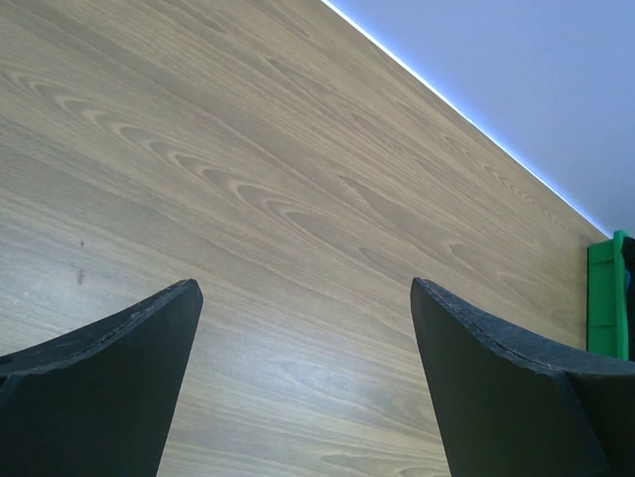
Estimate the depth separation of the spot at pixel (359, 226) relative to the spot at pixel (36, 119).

14.7 cm

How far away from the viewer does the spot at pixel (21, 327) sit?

26.7 cm

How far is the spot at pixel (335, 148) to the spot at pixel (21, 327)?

34.4 cm

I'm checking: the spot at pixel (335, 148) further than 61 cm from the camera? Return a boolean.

false

